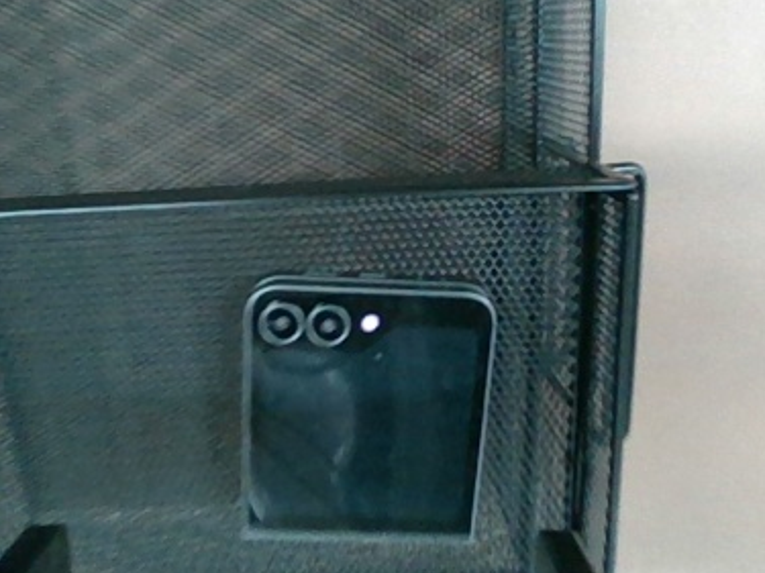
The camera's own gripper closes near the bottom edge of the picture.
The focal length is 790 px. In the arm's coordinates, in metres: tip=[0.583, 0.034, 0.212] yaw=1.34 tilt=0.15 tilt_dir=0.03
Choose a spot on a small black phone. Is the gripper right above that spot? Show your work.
Small black phone: at (364, 370)
Spot straight below the gripper: (313, 403)
Error right in the image ≈ 0.015 m
Error up in the image ≈ 0.011 m
Image right, in the arm's axes = (cos(yaw), sin(yaw)) = (cos(1.34), sin(1.34)) = (0.229, 0.973)
Image up, in the arm's axes = (-sin(yaw), cos(yaw)) = (-0.973, 0.229)
Move = error right × image right + error up × image up = 0.015 × (0.229, 0.973) + 0.011 × (-0.973, 0.229) = (-0.007, 0.017) m
New position = tip + move = (0.583, 0.034) + (-0.007, 0.017) = (0.576, 0.051) m
Length of the move = √((-0.007)² + 0.017²) = 0.018 m
Lined up (within 0.02 m)? 0.018 < 0.02, so yes
